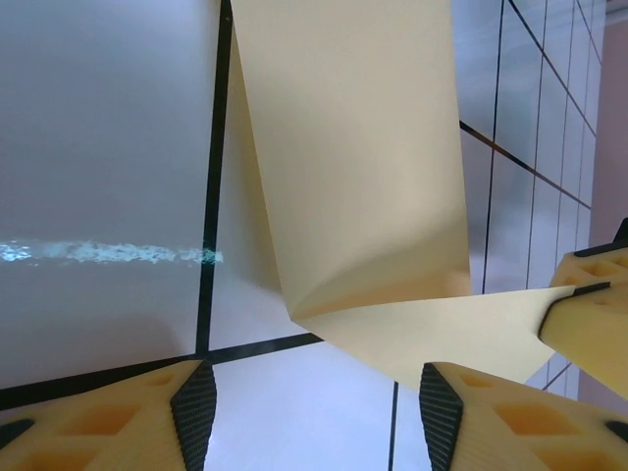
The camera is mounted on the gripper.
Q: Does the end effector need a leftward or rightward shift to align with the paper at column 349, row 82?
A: Right.
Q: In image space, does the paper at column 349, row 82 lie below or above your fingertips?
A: Above.
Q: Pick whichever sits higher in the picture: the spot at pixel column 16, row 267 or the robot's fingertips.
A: The spot at pixel column 16, row 267.
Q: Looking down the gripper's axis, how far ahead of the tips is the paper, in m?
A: About 0.072 m.
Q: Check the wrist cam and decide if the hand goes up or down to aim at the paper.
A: Up.
